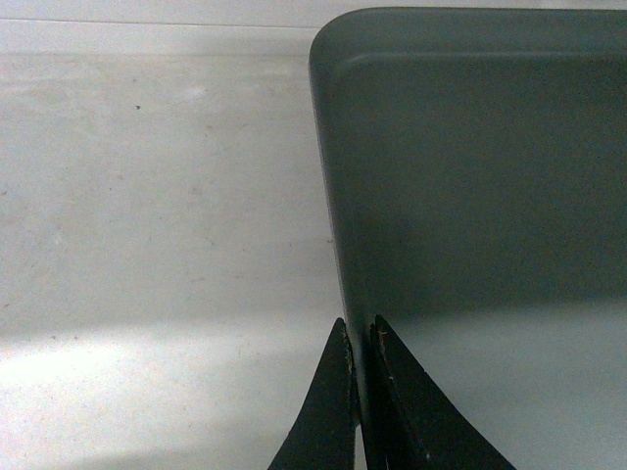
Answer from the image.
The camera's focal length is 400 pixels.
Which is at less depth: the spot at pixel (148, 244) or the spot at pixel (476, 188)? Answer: The spot at pixel (476, 188) sits closer.
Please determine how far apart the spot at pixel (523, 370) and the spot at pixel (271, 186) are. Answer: I'd say 15.3 centimetres.
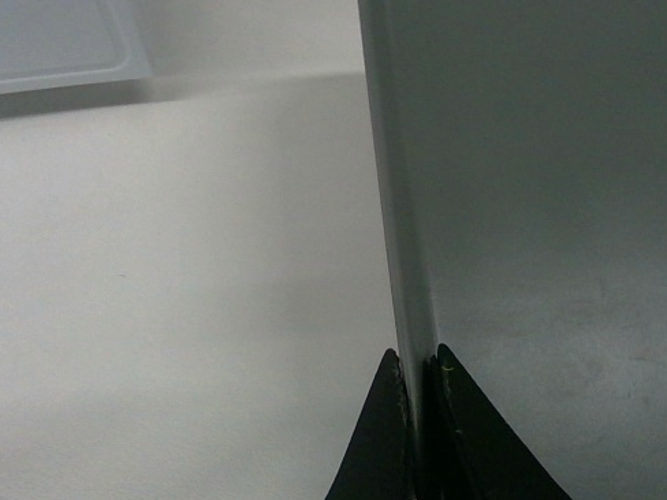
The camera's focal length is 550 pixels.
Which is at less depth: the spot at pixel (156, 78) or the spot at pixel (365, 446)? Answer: The spot at pixel (365, 446) sits closer.
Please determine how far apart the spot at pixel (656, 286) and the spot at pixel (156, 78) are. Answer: I'd say 18.8 centimetres.
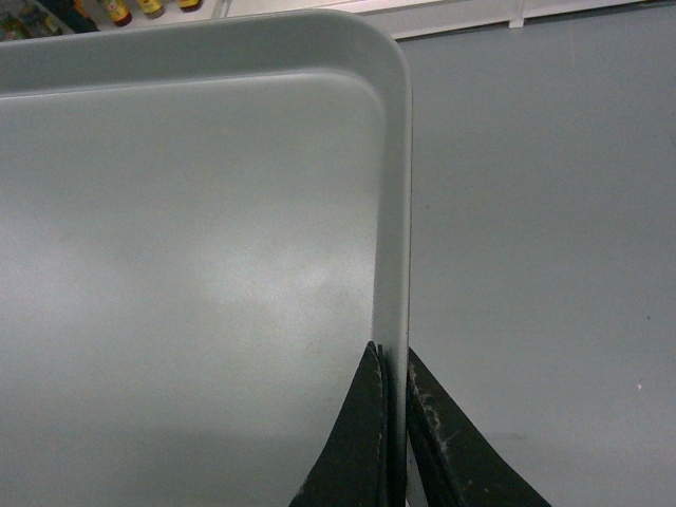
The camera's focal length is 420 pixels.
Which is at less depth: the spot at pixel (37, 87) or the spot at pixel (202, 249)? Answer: The spot at pixel (202, 249) sits closer.
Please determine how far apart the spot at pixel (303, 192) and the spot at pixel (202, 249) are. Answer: I'd say 3.3 centimetres.
